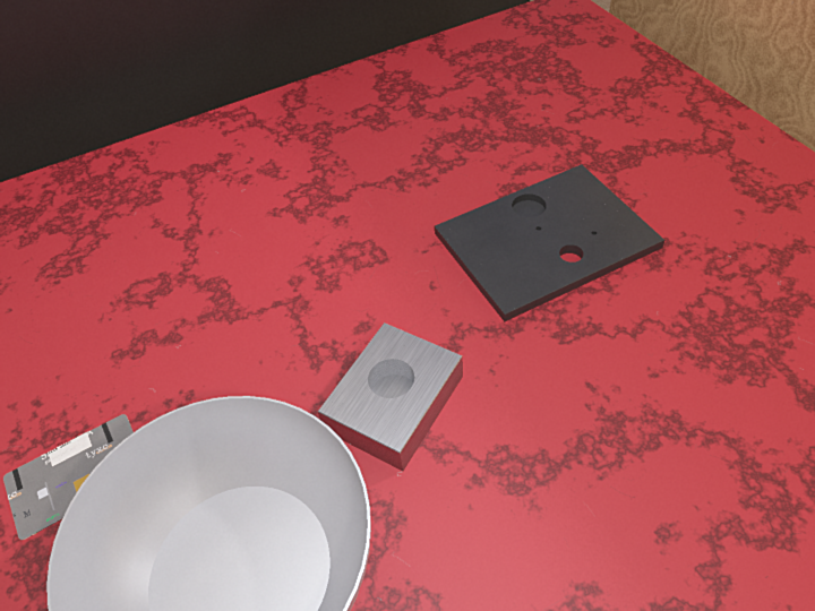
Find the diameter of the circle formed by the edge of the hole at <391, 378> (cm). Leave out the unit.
3.1

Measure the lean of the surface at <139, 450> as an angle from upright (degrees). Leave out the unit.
13

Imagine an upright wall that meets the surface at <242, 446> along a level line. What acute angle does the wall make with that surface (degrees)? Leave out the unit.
33

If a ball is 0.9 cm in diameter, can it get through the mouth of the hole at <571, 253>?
yes

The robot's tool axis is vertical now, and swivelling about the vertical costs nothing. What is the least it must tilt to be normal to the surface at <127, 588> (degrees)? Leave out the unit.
50

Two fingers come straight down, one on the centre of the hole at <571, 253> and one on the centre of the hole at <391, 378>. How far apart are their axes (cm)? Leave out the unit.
18.4

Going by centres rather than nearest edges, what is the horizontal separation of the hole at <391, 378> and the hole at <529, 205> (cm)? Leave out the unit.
21.0

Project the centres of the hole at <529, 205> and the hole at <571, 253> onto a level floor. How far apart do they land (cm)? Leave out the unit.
6.3

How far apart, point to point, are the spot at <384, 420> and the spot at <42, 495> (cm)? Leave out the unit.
23.1

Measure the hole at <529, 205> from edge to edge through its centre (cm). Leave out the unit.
2.9

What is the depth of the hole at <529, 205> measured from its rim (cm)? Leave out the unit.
0.7

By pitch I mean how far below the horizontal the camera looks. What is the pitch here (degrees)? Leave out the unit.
50

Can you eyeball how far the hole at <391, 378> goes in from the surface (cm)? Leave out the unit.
1.9

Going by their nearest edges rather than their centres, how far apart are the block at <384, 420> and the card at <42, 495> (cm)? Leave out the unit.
11.9

